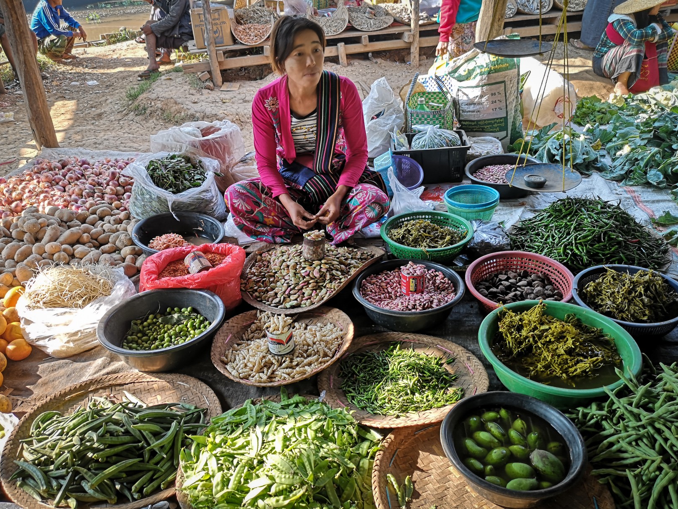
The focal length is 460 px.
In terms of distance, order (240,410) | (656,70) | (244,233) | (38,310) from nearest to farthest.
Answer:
(240,410)
(38,310)
(244,233)
(656,70)

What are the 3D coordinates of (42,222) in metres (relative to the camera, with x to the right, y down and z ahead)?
(-2.11, -0.23, 3.19)

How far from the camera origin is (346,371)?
217cm

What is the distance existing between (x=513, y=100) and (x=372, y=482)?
3.92m

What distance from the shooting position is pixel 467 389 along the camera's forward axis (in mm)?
2028

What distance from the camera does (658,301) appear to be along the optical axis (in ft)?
7.31

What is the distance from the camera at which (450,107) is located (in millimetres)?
4229

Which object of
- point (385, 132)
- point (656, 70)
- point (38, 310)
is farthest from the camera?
point (656, 70)

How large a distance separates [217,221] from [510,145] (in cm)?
298

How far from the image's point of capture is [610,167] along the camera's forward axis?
161 inches

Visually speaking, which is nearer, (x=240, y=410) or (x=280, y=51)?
(x=240, y=410)

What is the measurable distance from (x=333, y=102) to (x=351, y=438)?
6.79 feet

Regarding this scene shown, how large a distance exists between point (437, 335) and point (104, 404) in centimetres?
164

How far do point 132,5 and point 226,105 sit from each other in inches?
486

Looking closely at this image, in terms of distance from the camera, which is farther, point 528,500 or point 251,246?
point 251,246

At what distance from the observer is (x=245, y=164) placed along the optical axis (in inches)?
165

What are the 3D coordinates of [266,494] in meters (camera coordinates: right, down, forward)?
(-0.24, 0.77, 1.46)

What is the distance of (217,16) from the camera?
7.19 m

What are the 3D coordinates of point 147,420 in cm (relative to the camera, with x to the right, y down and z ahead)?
(-77, 67, 181)

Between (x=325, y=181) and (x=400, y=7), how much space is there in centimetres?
670

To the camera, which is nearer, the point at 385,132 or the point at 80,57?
the point at 385,132

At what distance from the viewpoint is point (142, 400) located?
2.10 metres

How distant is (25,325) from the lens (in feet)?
8.20
